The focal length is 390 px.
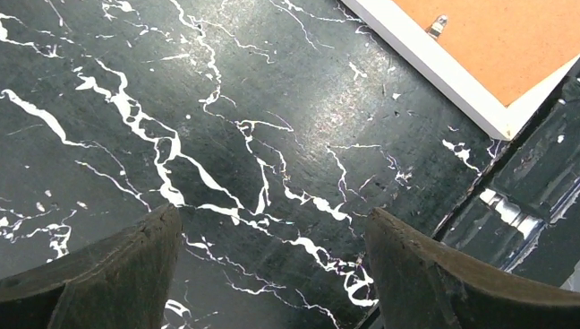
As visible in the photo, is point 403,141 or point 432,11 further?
point 403,141

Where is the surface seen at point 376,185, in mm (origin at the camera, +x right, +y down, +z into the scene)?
(66, 16, 299)

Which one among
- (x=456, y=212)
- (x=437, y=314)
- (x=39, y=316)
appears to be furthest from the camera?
(x=456, y=212)

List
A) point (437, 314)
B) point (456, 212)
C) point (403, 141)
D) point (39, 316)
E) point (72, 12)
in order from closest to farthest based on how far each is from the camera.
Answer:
point (39, 316) → point (437, 314) → point (72, 12) → point (403, 141) → point (456, 212)

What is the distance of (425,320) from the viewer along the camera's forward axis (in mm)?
92

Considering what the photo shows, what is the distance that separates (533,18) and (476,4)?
0.036m

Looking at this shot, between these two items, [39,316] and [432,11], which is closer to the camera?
[39,316]

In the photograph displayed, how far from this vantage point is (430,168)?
303 mm

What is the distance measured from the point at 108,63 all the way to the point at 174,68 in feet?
0.143

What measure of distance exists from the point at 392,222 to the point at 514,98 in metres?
0.215

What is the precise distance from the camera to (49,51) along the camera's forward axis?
0.812 feet

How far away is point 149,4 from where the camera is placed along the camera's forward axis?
251mm

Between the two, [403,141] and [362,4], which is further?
[403,141]

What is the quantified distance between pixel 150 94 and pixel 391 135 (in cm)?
17.6

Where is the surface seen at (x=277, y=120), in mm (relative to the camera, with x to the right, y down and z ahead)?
(-9, -31, 278)

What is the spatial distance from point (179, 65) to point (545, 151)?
294 millimetres

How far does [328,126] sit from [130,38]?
0.488 feet

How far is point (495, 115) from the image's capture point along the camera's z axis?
0.288 metres

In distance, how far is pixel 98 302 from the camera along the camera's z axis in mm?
82

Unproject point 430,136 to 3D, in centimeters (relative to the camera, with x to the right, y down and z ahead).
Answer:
(10.7, -2.1, 29.8)

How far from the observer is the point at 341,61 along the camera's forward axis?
277 mm

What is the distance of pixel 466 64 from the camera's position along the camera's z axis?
0.276 meters

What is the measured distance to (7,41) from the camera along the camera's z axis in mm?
243
